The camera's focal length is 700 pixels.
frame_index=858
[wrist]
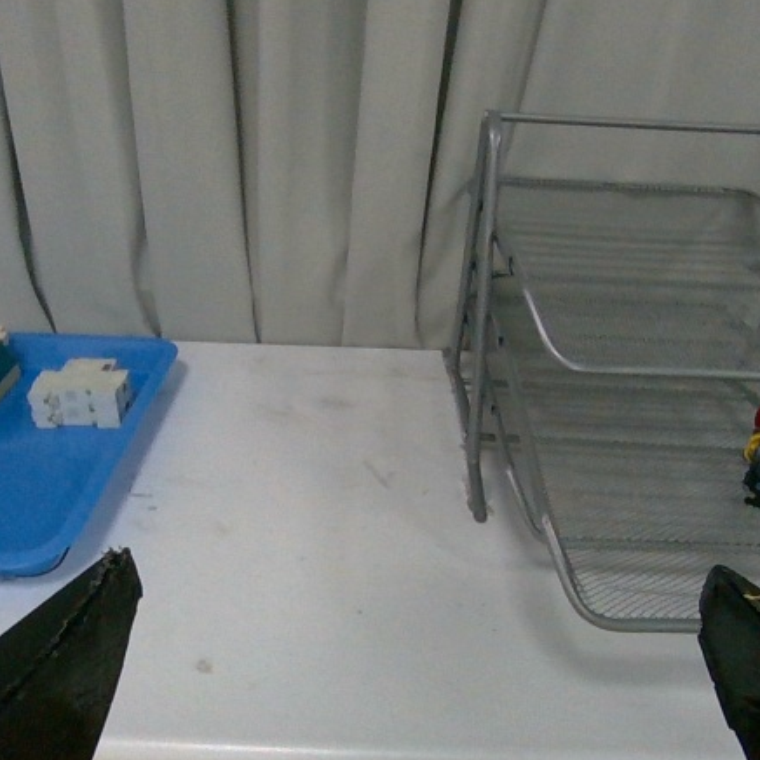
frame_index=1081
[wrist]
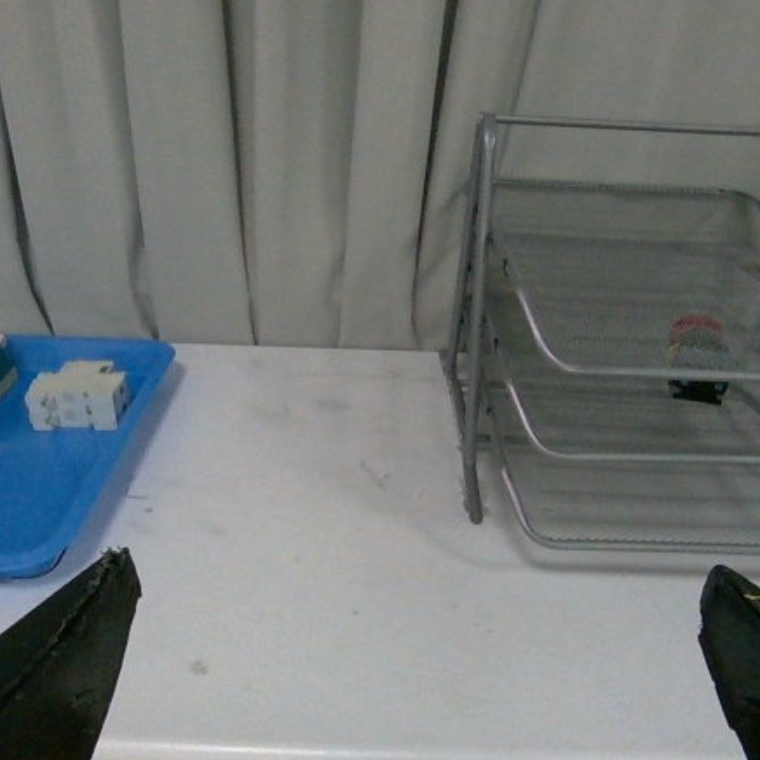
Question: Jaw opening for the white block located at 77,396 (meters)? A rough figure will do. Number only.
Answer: 0.09

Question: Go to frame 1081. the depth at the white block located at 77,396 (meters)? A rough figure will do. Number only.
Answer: 0.60

